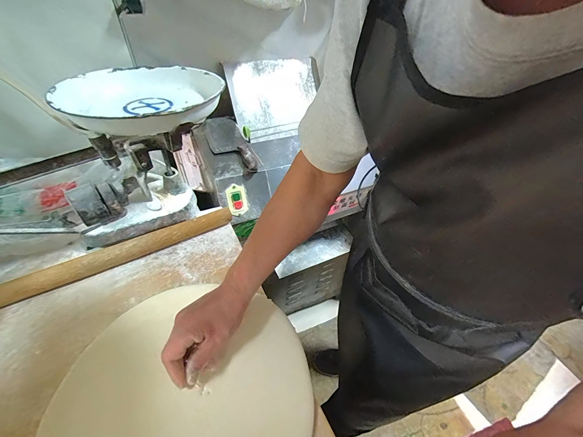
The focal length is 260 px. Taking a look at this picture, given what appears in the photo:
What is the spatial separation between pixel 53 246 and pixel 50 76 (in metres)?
0.447

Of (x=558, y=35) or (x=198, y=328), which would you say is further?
(x=198, y=328)

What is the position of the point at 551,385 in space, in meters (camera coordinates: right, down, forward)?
(1.115, 0.717, 1.130)

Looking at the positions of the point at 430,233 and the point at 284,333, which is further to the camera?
the point at 284,333

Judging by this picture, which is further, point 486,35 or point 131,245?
point 131,245

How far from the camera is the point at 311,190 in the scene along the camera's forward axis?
401 millimetres

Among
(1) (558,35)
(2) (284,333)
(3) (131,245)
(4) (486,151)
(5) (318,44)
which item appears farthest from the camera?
(5) (318,44)

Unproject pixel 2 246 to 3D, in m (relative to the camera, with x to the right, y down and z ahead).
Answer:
(-0.514, 0.049, 0.468)

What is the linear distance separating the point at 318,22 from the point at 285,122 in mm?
341

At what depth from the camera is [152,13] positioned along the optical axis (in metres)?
0.649

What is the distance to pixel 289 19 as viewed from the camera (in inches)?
32.95

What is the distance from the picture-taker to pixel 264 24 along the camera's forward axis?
1056mm

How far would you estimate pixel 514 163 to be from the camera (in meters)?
0.164

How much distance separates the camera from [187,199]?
582mm

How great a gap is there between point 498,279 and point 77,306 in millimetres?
588

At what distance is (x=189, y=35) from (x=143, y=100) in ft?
1.622

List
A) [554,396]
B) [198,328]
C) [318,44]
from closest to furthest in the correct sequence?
[198,328] → [318,44] → [554,396]

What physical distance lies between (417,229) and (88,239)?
0.558m

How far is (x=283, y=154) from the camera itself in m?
0.758

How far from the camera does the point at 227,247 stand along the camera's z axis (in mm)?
545

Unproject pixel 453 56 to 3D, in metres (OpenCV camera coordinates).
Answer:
(0.099, -0.099, 0.161)

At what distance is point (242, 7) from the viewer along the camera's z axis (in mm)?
925

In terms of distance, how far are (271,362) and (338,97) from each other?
37.3cm
